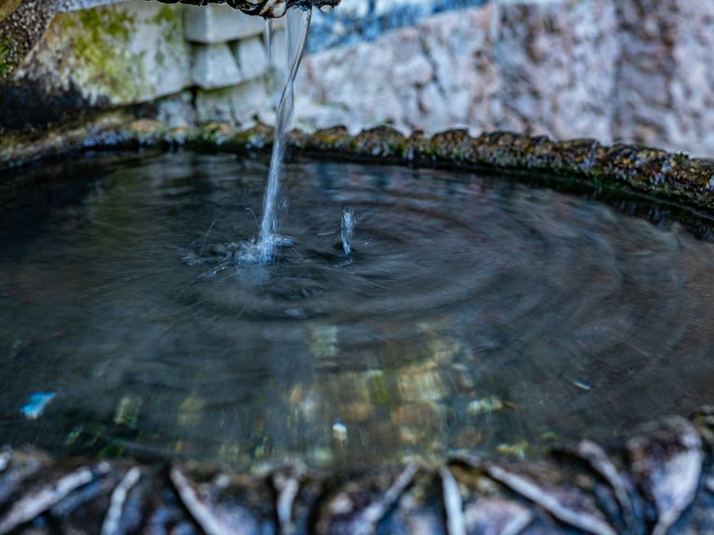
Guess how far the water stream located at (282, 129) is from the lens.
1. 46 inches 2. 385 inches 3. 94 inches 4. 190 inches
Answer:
1. 46 inches
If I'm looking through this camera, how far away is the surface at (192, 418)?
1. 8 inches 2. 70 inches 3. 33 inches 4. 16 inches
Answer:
3. 33 inches
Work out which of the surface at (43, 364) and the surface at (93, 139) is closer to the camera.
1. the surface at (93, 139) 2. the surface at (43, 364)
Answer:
2. the surface at (43, 364)
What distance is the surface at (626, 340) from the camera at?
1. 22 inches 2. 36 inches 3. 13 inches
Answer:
2. 36 inches
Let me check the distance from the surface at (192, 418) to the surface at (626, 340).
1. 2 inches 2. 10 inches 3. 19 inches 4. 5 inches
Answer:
2. 10 inches
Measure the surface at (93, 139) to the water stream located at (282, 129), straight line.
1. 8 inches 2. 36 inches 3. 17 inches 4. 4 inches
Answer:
1. 8 inches
